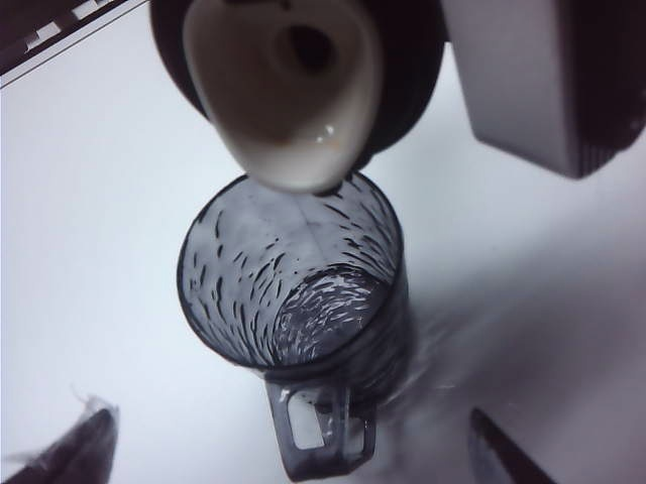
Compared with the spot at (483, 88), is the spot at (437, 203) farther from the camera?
yes
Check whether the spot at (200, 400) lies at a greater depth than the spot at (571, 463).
yes
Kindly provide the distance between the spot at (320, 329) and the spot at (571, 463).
0.123 m
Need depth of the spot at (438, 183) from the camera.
0.264 m
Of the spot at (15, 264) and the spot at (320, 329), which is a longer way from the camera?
the spot at (15, 264)
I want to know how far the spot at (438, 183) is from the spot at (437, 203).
0.014 m
